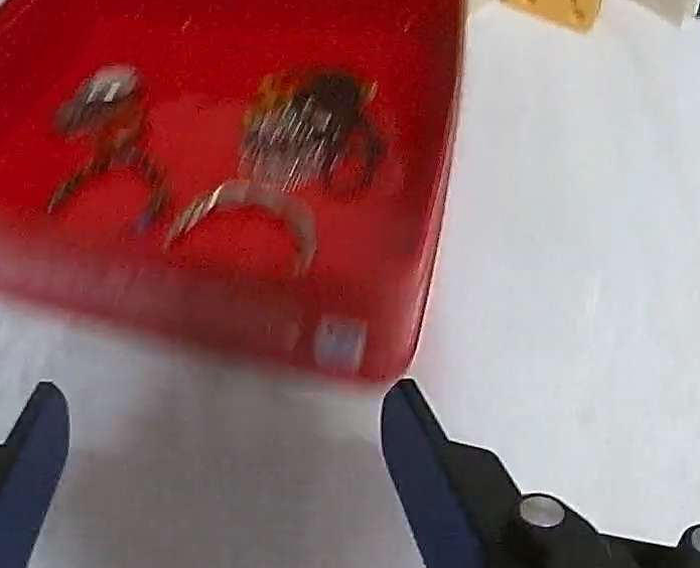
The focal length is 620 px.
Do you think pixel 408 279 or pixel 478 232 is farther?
pixel 478 232

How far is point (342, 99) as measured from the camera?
304mm

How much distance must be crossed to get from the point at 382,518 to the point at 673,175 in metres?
0.217

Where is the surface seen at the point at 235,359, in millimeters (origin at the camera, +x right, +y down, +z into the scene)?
(-41, 28, 222)

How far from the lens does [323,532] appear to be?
0.622ft

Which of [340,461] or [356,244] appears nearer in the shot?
[340,461]

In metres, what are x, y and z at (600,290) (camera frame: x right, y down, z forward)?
(0.104, 0.004, 0.241)

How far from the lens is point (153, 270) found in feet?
0.610

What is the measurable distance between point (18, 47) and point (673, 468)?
38.6cm

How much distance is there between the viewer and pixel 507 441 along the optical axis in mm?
206

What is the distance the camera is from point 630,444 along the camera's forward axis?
0.203m

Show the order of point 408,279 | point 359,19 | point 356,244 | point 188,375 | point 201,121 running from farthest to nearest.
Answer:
point 359,19, point 201,121, point 356,244, point 188,375, point 408,279

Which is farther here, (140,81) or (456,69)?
(140,81)

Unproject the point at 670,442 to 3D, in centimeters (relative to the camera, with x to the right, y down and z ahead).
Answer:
(12.0, 5.9, 20.2)

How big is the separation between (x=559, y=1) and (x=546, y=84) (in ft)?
0.262

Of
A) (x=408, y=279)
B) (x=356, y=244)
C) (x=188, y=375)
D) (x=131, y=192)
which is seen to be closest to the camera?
(x=408, y=279)

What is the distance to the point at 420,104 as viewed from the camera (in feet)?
1.022

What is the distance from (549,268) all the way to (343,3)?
200 mm

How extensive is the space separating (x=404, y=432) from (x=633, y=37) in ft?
1.185

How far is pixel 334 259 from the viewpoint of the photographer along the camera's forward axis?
253mm

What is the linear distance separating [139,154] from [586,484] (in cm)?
24.8

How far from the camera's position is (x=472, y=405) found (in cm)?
21.5

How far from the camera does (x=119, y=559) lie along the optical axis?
0.181 metres
